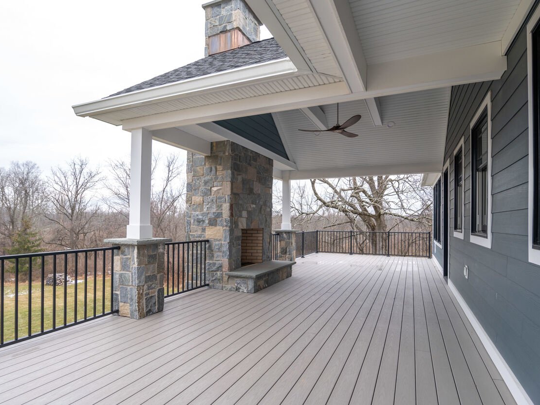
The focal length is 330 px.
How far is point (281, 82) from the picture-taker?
3059mm

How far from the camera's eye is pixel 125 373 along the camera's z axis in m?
2.45

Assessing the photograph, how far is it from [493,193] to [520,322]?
1082 mm

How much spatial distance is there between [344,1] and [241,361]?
279 centimetres

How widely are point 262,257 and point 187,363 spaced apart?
3.96 m

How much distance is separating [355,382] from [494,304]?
4.45 ft

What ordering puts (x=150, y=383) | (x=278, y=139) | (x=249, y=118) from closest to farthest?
(x=150, y=383), (x=249, y=118), (x=278, y=139)

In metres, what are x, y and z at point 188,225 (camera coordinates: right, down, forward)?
(-1.46, 0.41, 5.77)

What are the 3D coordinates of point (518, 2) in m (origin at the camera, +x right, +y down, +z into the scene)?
(1.64, -1.32, 2.21)

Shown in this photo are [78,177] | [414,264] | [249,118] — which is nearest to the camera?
[249,118]

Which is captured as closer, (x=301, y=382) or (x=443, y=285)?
(x=301, y=382)

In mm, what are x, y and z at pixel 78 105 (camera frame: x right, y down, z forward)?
(-2279, -1155, 3823)

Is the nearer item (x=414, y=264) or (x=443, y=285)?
(x=443, y=285)

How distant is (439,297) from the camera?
511cm

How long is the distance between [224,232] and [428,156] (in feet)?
15.8

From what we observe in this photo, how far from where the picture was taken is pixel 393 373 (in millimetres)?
2538

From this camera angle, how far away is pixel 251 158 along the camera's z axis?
6.09 metres

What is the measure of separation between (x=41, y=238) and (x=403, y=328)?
43.3 ft

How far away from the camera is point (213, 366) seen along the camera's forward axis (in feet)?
8.52

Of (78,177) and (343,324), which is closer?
(343,324)

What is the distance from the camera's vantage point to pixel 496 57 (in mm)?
2609

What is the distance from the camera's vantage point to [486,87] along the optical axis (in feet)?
10.0

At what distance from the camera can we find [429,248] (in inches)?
411
